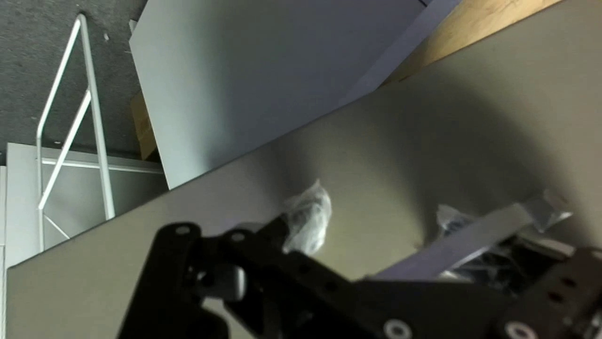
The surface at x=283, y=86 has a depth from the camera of 48.1 centimetres.
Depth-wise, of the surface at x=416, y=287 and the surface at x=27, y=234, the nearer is the surface at x=416, y=287.
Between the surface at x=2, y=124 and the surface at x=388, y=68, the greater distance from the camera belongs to the surface at x=2, y=124.
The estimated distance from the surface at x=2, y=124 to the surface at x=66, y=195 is 30.8 centimetres.
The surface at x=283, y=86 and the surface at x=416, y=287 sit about 42.1 centimetres from each other.
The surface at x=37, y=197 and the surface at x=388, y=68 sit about 130.0 centimetres from each other.
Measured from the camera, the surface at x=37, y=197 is 118.1 centimetres away.
